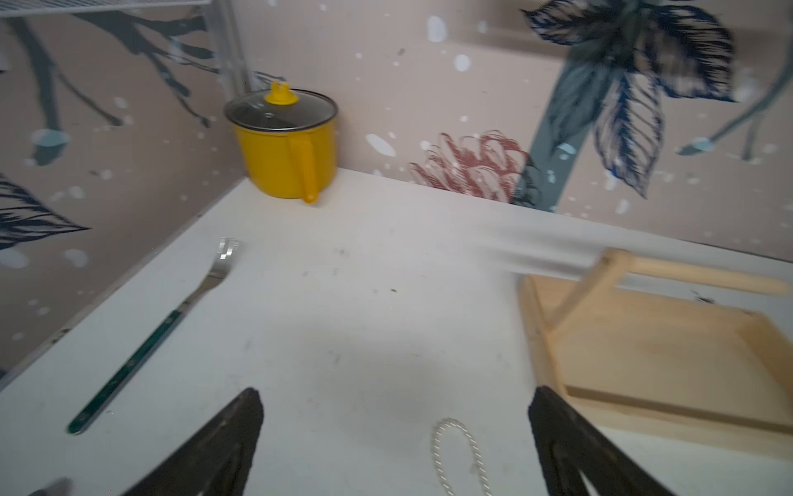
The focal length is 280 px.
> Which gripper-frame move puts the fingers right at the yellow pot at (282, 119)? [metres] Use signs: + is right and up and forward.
(-0.165, +0.054, +0.381)
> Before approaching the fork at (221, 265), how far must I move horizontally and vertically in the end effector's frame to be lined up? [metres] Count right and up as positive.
(-0.230, -0.106)
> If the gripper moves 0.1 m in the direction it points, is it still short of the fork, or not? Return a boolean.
true
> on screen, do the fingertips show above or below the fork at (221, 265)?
below
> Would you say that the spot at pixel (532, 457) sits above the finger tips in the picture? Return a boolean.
false
